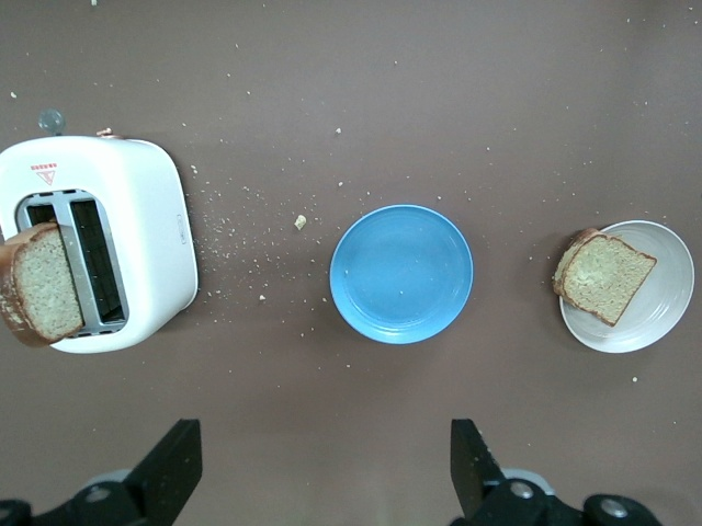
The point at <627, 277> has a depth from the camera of 59.4 cm.
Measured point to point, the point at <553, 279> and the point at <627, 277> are 9.8 cm apart.
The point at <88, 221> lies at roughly 42.6 cm from the camera.
